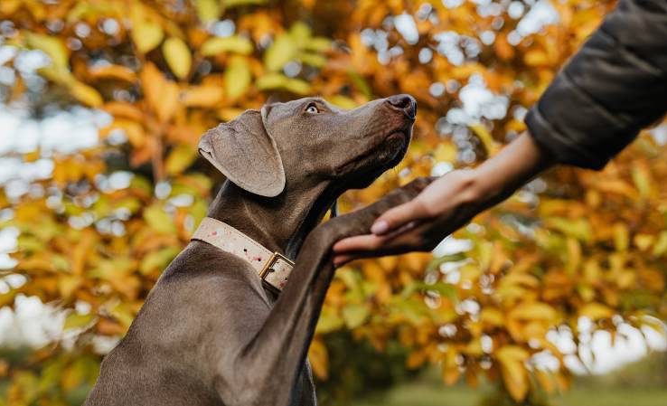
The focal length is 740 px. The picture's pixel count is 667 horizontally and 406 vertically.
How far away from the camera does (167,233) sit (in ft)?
10.6

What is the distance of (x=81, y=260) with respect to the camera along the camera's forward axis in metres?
3.20

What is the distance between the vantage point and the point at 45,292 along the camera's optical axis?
331 centimetres

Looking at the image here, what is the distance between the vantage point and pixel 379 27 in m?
4.11

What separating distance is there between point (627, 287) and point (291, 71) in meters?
2.37

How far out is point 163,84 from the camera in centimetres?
346

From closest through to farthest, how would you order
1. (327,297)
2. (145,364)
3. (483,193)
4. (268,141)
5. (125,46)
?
(483,193)
(145,364)
(268,141)
(327,297)
(125,46)

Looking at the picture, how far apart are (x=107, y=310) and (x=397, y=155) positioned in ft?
5.26

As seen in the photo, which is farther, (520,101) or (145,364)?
(520,101)

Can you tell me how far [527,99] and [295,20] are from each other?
53.5 inches

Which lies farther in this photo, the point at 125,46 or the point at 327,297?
the point at 125,46

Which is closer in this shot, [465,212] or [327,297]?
[465,212]

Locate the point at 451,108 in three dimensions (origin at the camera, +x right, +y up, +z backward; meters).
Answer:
(0.66, 0.53, -4.12)

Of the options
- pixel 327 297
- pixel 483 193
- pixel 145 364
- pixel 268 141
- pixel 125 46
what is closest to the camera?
pixel 483 193

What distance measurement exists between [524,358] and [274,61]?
1.78 m

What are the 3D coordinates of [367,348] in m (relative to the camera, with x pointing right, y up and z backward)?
(0.22, -0.96, -4.88)

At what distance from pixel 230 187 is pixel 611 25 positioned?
144 centimetres

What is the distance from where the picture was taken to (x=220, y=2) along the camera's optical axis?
12.5 ft

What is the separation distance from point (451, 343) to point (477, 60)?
5.55ft

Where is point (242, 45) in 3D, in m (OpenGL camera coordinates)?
(-0.43, 0.74, -3.47)

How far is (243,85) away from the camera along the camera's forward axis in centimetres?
348

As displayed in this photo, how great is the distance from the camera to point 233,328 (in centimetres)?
199

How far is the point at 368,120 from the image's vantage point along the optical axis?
2586 mm
